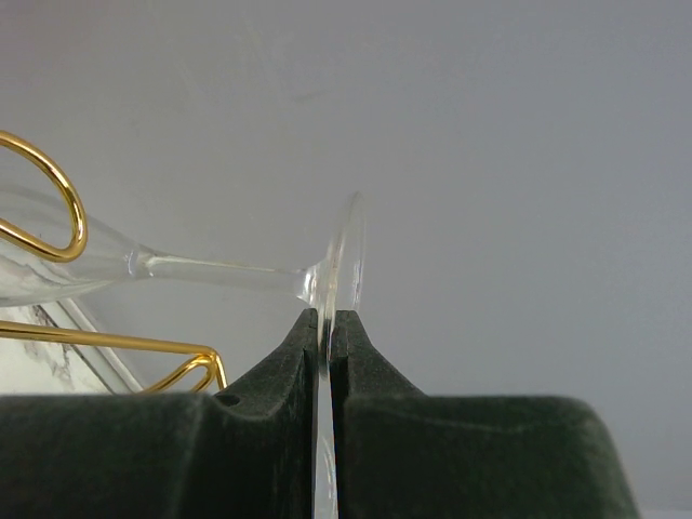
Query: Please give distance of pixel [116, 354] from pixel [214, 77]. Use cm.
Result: It's about 34.4 centimetres.
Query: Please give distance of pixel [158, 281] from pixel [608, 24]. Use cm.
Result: It's about 42.9 centimetres.
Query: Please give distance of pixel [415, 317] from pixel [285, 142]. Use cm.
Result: It's about 19.8 centimetres.
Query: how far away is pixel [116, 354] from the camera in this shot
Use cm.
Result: Close to 48.9 centimetres.
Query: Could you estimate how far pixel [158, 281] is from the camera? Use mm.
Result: Depth: 433 millimetres.
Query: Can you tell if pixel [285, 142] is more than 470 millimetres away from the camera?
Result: no
